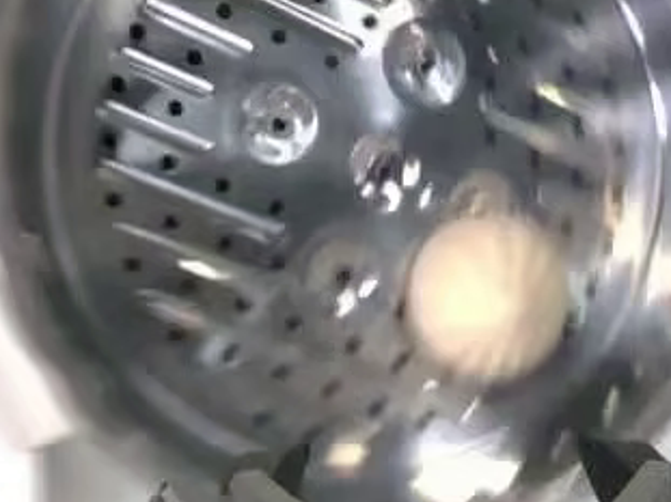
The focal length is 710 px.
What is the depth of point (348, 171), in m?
0.32
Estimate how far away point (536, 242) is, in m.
0.30
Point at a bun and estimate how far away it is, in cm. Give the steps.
Pixel: (488, 298)
Edges: (437, 363), (541, 227)
Size in pixels = sqrt((541 - 437)**2 + (363 - 227)**2) = 171 px
True size ~ 7.2 cm
Depth = focal length * true size / size in pixels = 710 * 7.2 / 171 = 29.9 cm
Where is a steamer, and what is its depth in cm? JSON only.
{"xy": [229, 151], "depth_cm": 30.7}
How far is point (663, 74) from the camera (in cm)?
30.9
